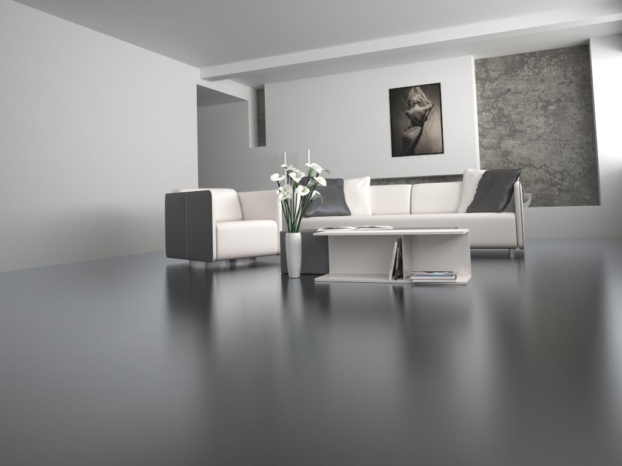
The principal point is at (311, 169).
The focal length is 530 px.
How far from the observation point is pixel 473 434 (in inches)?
44.5

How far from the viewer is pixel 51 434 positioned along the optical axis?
3.95 feet

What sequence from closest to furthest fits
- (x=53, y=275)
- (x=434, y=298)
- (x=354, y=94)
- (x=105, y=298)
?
1. (x=434, y=298)
2. (x=105, y=298)
3. (x=53, y=275)
4. (x=354, y=94)

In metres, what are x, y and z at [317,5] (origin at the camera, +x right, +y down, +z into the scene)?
(0.07, -1.64, 5.36)

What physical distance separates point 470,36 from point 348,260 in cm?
353

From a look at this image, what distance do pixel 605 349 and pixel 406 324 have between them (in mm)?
718

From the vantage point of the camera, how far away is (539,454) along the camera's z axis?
1.03 metres

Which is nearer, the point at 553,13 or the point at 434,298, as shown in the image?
the point at 434,298

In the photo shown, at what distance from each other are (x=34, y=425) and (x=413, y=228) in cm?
286

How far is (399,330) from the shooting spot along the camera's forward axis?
208 centimetres

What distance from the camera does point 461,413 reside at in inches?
49.0

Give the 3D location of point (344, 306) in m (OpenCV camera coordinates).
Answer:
(0.17, 0.67, 2.62)

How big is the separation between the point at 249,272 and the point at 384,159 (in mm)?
4106

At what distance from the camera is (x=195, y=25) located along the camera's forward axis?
19.2 feet

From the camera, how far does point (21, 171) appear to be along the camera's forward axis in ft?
16.3

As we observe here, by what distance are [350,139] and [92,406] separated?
6839mm

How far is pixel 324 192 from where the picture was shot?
578 cm

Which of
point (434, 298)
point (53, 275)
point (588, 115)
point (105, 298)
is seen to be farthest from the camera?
point (588, 115)

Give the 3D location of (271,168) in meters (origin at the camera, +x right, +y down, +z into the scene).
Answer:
(-0.63, 0.00, 8.56)

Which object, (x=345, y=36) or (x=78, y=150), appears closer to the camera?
(x=78, y=150)

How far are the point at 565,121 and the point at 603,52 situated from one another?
955 mm

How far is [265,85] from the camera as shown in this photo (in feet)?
28.5

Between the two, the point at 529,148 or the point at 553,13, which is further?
the point at 529,148
